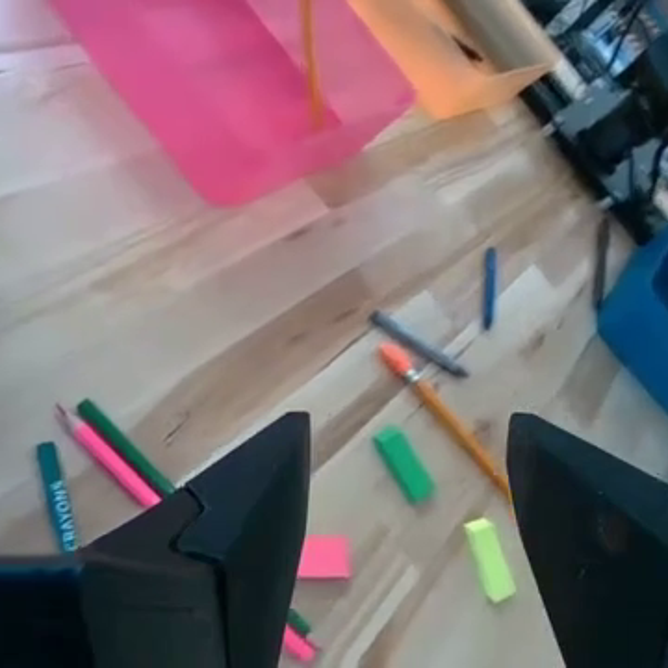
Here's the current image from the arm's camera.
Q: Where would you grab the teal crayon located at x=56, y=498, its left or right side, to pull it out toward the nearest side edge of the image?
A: Left
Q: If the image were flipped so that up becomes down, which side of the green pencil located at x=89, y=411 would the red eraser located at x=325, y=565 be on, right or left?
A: Right
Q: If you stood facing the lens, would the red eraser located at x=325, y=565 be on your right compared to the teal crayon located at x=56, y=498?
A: No
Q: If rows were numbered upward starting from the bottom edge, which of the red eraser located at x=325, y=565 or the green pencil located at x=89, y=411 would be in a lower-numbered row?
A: The red eraser
